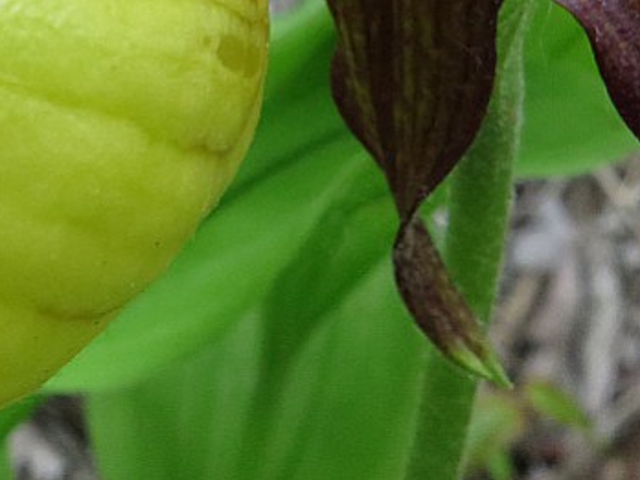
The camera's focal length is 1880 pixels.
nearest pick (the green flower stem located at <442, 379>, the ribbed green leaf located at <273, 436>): green flower stem
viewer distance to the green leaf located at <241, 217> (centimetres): 9
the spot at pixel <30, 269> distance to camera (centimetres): 7
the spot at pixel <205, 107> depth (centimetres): 7
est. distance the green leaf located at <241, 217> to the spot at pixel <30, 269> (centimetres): 3
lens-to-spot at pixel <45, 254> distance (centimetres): 7
